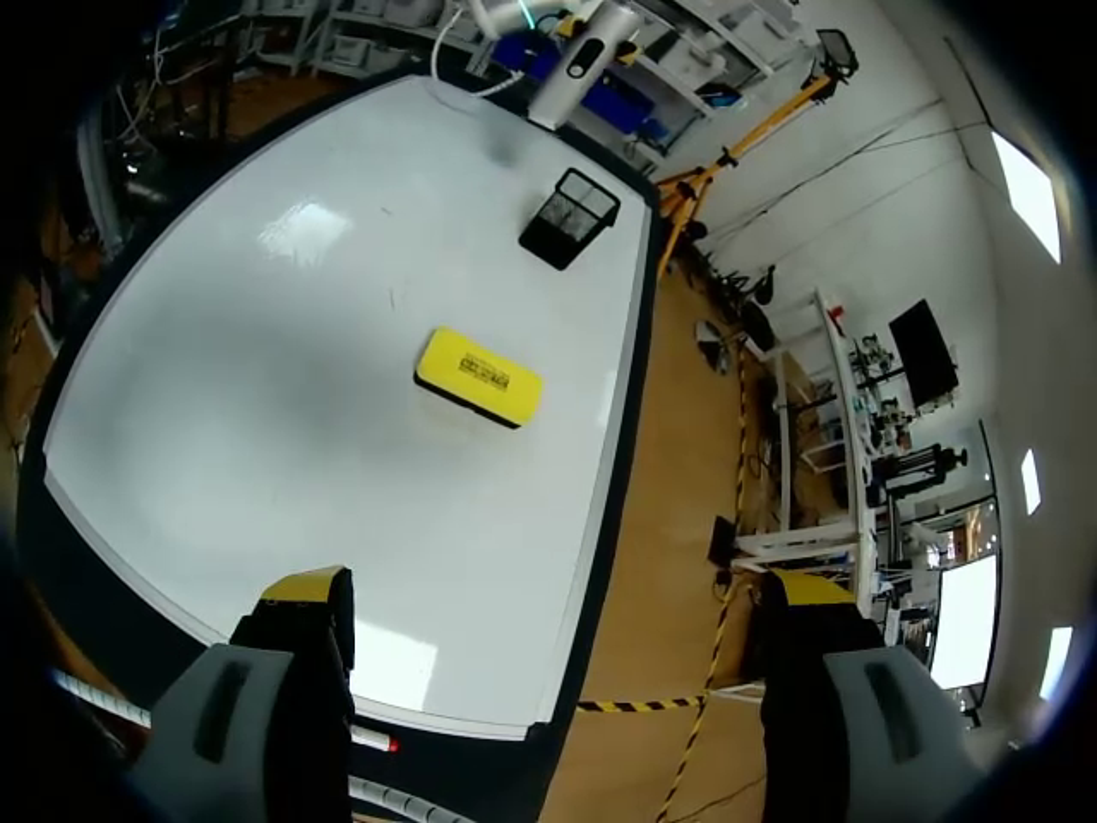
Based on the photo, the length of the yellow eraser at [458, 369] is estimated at 107 millimeters.
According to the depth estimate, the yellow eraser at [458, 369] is 293 millimeters from the camera.
